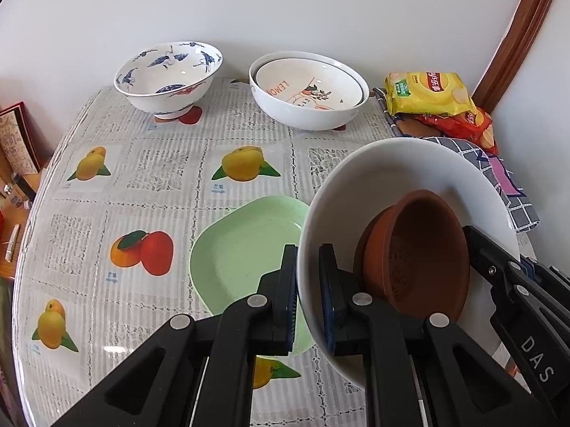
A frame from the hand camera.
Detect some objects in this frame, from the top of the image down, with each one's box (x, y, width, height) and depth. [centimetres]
1. yellow snack bag: [385, 72, 91, 44], 41.1 cm
2. checkered cloth: [374, 88, 165, 144], 38.7 cm
3. red snack bag: [413, 107, 85, 48], 42.5 cm
4. brown clay bowl: [362, 190, 107, 130], 12.4 cm
5. green plastic plate: [190, 196, 124, 159], 23.1 cm

